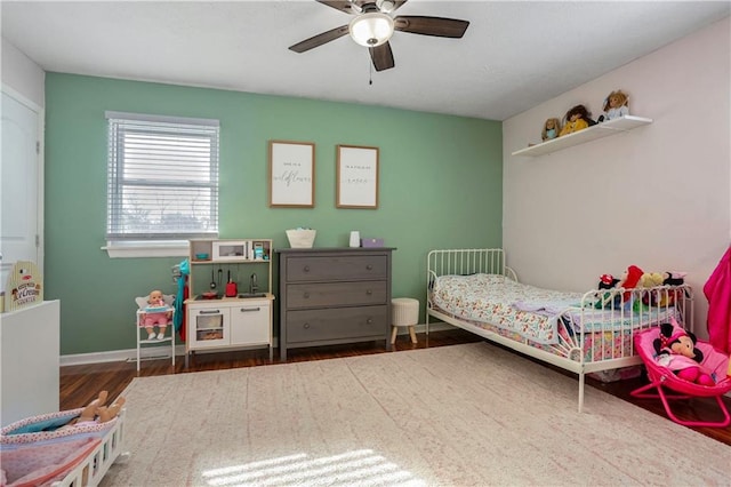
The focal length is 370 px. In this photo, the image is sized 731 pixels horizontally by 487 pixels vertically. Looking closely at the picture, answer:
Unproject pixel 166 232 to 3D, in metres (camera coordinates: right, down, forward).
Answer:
(-2.04, -0.11, 3.75)

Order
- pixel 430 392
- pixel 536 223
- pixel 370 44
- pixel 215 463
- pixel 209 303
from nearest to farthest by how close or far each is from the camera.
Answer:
1. pixel 215 463
2. pixel 370 44
3. pixel 430 392
4. pixel 209 303
5. pixel 536 223

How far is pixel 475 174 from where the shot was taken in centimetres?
495

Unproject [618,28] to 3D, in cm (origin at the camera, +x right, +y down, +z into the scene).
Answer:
(190, -162, 275)

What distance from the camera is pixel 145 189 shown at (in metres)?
3.70

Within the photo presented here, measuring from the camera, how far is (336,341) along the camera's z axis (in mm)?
3816

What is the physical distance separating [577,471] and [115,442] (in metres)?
2.35

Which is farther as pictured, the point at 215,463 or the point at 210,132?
the point at 210,132

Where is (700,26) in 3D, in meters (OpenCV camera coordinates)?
(2.55, -1.64, 2.78)

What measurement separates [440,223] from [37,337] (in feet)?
13.2

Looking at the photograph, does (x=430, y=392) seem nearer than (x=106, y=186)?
Yes

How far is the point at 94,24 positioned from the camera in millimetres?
2703

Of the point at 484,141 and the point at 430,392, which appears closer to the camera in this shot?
the point at 430,392

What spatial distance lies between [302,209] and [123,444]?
2735 millimetres

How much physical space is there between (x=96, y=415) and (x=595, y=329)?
3082 millimetres

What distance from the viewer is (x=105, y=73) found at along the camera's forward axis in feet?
11.5

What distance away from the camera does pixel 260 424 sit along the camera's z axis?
2344 mm

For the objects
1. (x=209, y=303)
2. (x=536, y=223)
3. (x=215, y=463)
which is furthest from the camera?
(x=536, y=223)

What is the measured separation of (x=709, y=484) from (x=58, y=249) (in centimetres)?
505

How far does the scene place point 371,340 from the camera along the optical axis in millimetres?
3969

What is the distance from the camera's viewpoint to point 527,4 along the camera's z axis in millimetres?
2467

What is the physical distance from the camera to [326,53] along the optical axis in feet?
10.4

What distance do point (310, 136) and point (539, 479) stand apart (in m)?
3.71
